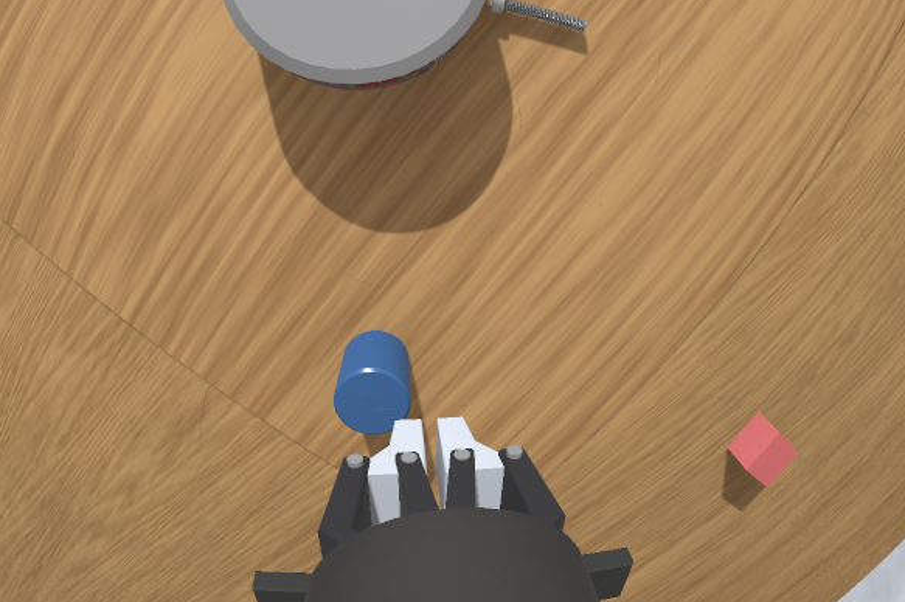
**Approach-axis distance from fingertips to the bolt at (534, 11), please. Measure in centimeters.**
~4.4 centimeters

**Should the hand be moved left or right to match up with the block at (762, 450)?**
right

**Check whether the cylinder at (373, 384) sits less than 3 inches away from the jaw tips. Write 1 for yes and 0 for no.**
1

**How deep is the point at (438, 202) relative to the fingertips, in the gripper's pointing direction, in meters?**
~0.050 meters

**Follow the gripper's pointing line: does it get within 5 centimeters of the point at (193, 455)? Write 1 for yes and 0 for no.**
0

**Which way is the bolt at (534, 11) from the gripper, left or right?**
right

